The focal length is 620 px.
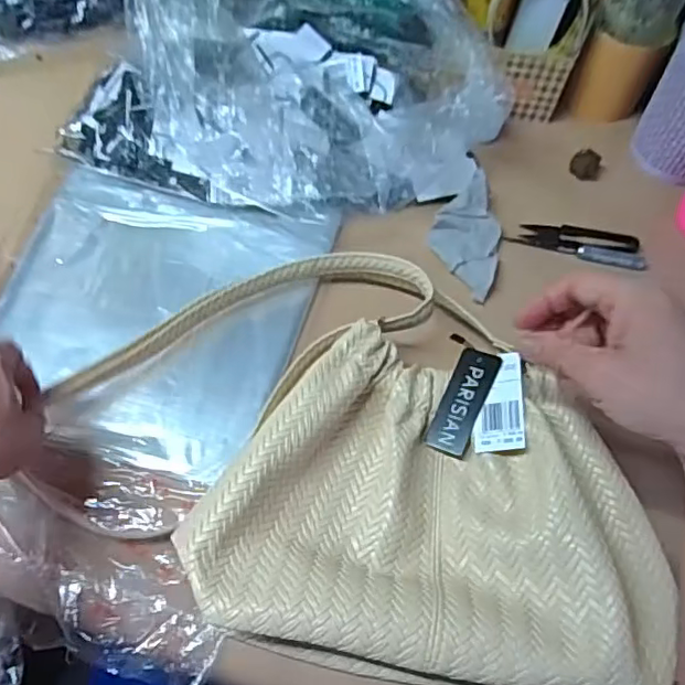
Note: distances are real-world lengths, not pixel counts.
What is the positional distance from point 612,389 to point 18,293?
43.1 cm

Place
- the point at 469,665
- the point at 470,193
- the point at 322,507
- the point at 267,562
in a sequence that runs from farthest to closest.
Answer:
the point at 470,193, the point at 322,507, the point at 267,562, the point at 469,665

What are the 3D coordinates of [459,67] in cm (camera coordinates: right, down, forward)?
(9.6, -21.9, 58.2)

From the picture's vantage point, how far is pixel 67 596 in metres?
0.36

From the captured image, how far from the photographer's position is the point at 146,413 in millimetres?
455

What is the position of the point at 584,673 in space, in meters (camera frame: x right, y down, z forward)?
(0.133, 0.183, 0.318)

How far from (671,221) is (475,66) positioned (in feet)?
0.73

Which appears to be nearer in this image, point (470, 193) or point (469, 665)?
point (469, 665)

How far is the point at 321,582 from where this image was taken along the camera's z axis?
0.34 m

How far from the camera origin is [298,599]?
33.3 cm

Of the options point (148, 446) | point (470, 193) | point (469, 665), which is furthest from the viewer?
point (470, 193)

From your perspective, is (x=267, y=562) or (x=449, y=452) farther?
(x=449, y=452)

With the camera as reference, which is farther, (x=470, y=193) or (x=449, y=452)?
(x=470, y=193)

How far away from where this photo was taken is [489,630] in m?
0.33

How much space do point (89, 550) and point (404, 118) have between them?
1.411ft

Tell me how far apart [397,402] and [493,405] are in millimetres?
64

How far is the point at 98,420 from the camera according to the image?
44.8 cm

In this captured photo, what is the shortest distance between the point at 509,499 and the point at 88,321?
13.59 inches

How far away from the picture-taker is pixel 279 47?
63.4 cm

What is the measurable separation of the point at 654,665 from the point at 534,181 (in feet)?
1.56

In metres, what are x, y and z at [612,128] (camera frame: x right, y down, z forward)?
(0.255, -0.192, 0.658)

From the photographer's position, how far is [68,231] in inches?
21.10

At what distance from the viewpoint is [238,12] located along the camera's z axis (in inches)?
22.93
